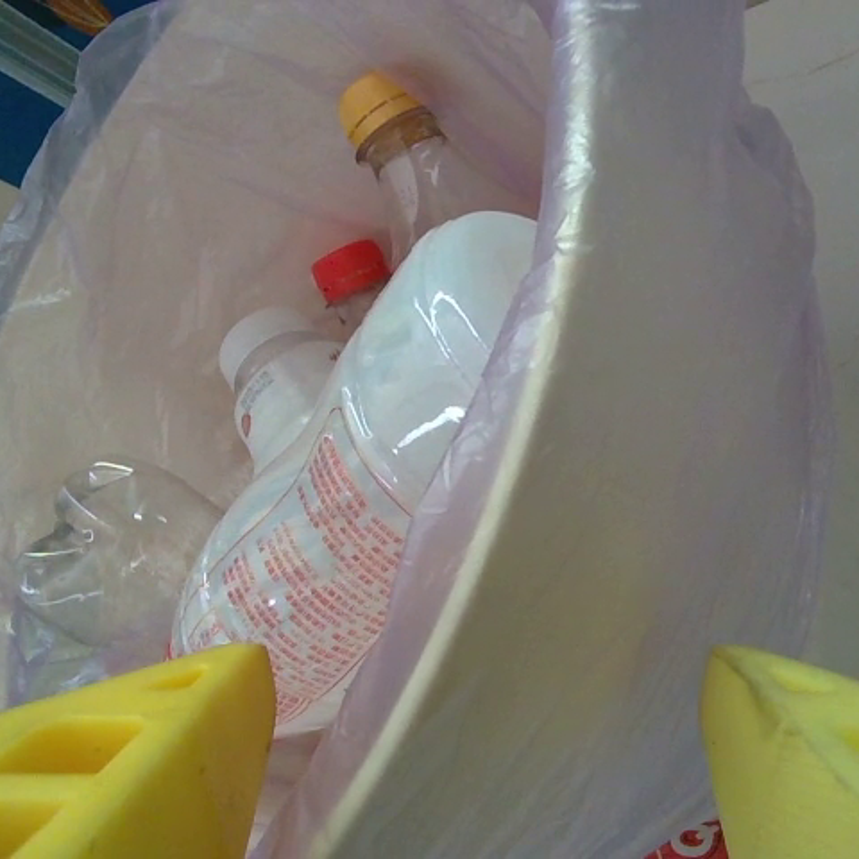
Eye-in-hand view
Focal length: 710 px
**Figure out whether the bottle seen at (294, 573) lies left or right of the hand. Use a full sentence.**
With the gripper as reference, the bottle seen at (294, 573) sits to the left.

